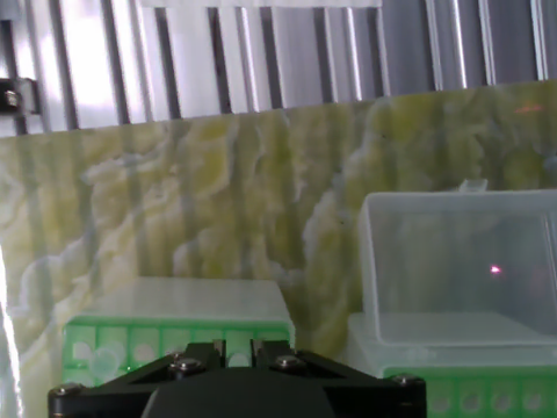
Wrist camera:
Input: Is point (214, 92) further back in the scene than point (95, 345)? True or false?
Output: True
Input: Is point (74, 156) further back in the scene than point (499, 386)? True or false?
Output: True
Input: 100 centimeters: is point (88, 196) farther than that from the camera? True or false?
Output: False
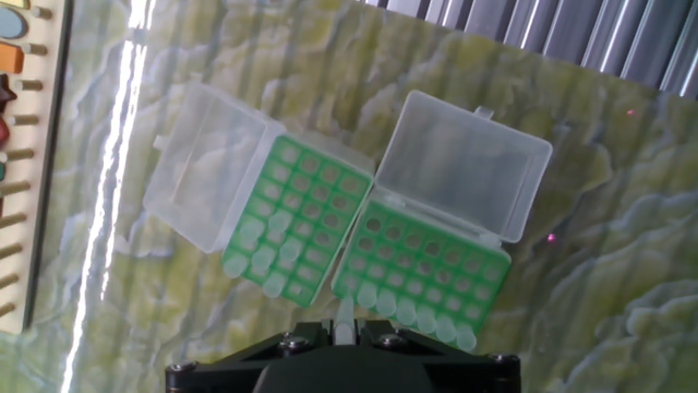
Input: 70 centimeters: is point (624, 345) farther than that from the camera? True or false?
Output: False
